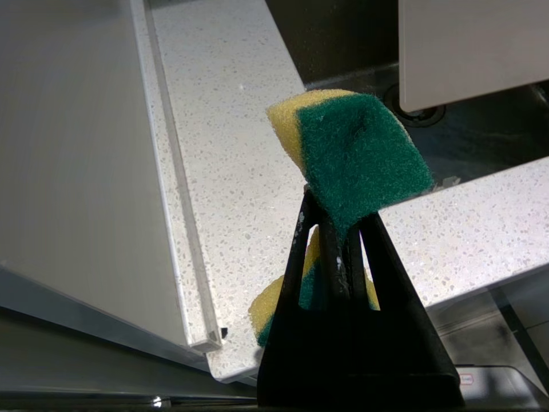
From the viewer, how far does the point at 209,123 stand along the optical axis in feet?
1.129

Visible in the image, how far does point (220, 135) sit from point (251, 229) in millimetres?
99

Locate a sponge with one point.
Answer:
(357, 154)

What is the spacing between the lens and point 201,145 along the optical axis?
13.01 inches

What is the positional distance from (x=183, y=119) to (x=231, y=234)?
0.128 metres

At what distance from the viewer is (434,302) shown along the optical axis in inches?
9.75

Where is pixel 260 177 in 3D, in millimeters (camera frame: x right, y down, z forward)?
(-11, -24, 312)

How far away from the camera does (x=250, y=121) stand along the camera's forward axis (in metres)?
0.346

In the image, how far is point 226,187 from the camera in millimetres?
306

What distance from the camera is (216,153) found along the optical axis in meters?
0.325

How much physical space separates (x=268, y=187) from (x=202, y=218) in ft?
0.192

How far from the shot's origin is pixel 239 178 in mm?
312

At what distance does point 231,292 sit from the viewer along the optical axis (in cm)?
26.2

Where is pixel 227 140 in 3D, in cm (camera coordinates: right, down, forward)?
(-4.0, -5.8, 33.3)

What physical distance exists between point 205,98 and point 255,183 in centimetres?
11.2
